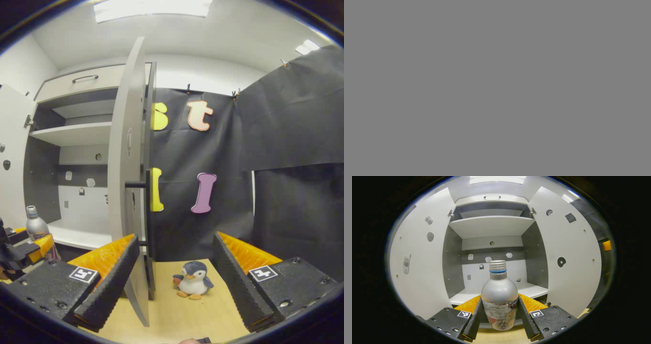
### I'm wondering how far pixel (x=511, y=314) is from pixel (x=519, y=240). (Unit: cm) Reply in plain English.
As the crow flies, pixel (x=519, y=240) to pixel (x=511, y=314) is 56.4 centimetres.

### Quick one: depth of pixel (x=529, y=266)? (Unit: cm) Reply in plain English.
Along the camera's viewing axis, pixel (x=529, y=266) is 48.9 centimetres out.

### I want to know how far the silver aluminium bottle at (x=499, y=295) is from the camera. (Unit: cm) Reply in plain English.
Relative to the camera, the silver aluminium bottle at (x=499, y=295) sits at a depth of 9.1 centimetres.

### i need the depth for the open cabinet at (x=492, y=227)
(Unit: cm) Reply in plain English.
In camera coordinates, the open cabinet at (x=492, y=227) has a depth of 40.4 centimetres.

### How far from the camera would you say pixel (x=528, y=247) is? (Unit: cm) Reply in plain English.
From where the picture was taken, pixel (x=528, y=247) is about 49.0 centimetres away.

